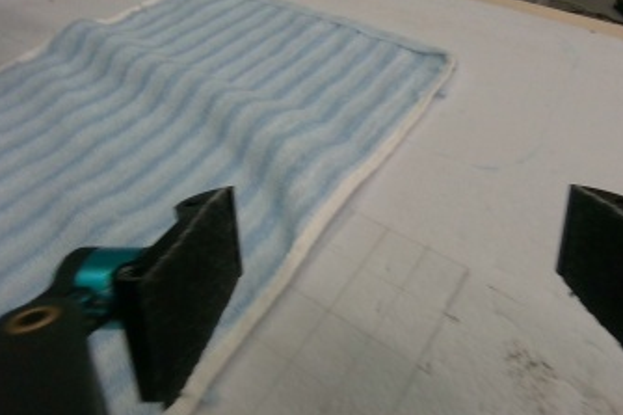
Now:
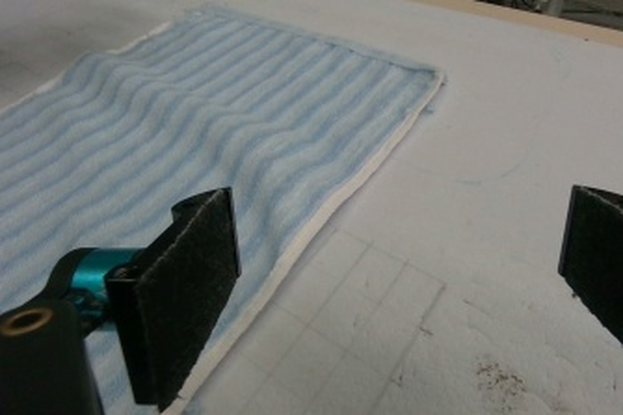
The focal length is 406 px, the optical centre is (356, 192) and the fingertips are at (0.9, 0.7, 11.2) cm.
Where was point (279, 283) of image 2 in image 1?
[297, 266]
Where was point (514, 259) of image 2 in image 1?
[536, 245]
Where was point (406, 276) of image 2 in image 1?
[427, 261]
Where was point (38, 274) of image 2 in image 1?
[29, 253]
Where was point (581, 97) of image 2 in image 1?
[591, 88]
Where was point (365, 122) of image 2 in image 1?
[377, 104]
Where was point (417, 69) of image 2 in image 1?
[427, 53]
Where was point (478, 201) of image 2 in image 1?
[496, 187]
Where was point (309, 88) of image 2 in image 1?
[316, 67]
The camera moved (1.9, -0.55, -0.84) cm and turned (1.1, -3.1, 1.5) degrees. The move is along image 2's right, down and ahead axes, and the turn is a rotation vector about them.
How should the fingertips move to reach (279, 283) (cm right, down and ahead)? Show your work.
Match in image 1: (297, 266)
Lens distortion: small
Corrected for the turn = (297, 266) rotated by (-1.1, 3.1, -1.5) degrees = (321, 275)
Disparity in x = 321 - 279 = 42 px
Pixels from centre = 321 - 356 = -35 px
Depth = (focal length * move right - pixels from centre * move ahead) / disparity = (406 * 1.9 - (-35) * (-0.84)) / 42 = (771.4 - 29.4) / 42 = 742 / 42 = 17.7 cm
Right of the camera = (x - centre x) * depth / focal length = (279 - 356) * 17.7 / 406 = -3.4 cm
Down from the camera = (y - centre y) * depth / focal length = (283 - 192) * 17.7 / 406 = 4.0 cm
Offset = (right, down, depth) - fingertips = (-3.4, 4.0, 17.7) - (0.9, 0.7, 11.2) = (-4.3, 3.3, 6.5) cm
Would closing now pinch that exact spot? no
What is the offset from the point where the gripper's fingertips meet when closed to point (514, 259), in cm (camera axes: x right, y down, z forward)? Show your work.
Match in image 1: (536, 245)
Lens distortion: small
Corrected for the turn = (536, 245) rotated by (-1.1, 3.1, -1.5) degrees = (565, 249)
Disparity in x = 565 - 514 = 51 px
Pixels from centre = 565 - 356 = 209 px
Depth = (focal length * move right - pixels from centre * move ahead) / disparity = (406 * 1.9 - 209 * (-0.84)) / 51 = (771.4 - (-175.56)) / 51 = 946.96 / 51 = 18.6 cm
Right of the camera = (x - centre x) * depth / focal length = (514 - 356) * 18.6 / 406 = 7.2 cm
Down from the camera = (y - centre y) * depth / focal length = (259 - 192) * 18.6 / 406 = 3.1 cm
Offset = (right, down, depth) - fingertips = (7.2, 3.1, 18.6) - (0.9, 0.7, 11.2) = (6.3, 2.4, 7.4) cm
Would closing now pinch that exact spot? no
